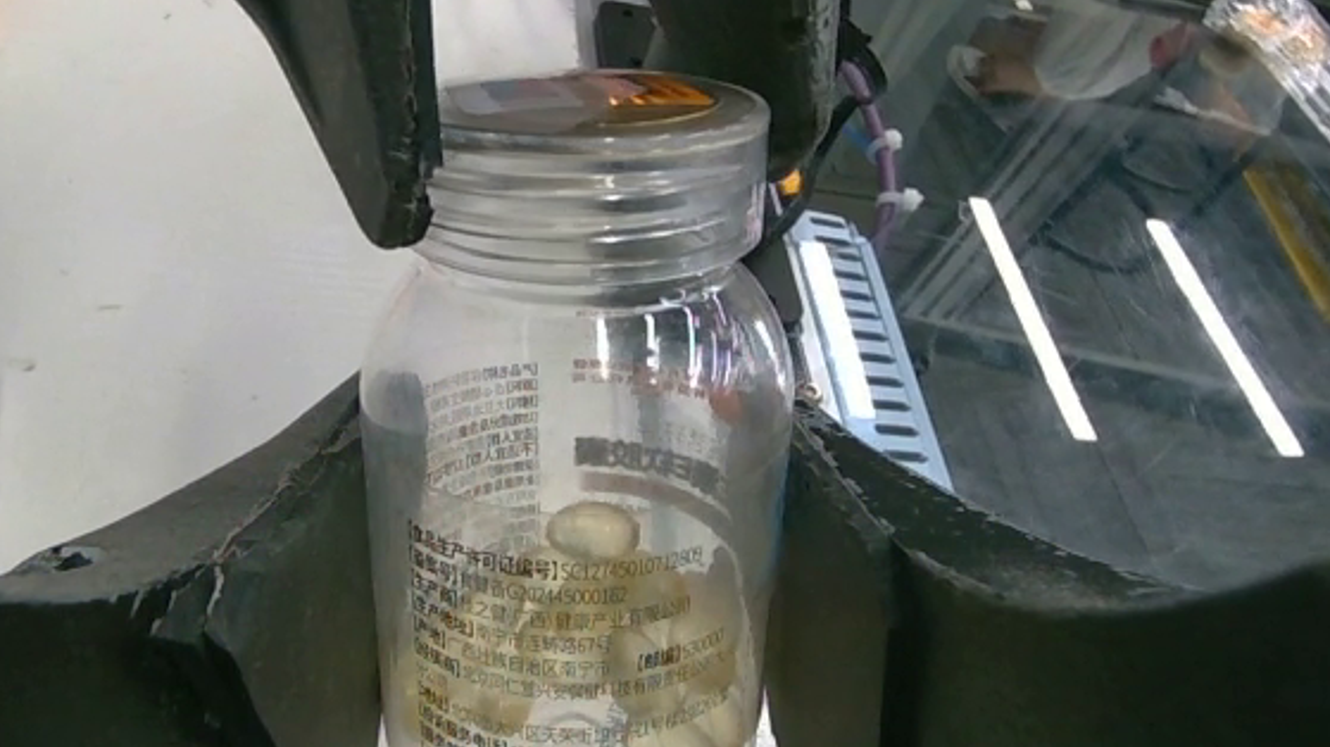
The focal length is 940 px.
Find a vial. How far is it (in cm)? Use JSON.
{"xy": [579, 384], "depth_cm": 9.5}
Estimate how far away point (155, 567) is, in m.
0.07
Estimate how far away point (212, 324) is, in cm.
30.5
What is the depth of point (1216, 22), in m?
0.66
